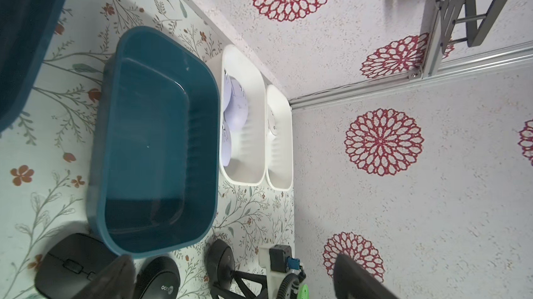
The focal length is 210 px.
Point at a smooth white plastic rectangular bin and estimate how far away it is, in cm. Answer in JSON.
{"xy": [280, 145], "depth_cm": 61.5}
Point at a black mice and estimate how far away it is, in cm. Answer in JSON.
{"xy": [80, 256], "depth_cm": 20.9}
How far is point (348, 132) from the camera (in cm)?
75.2
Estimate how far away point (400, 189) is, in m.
0.64
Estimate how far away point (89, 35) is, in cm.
25.6
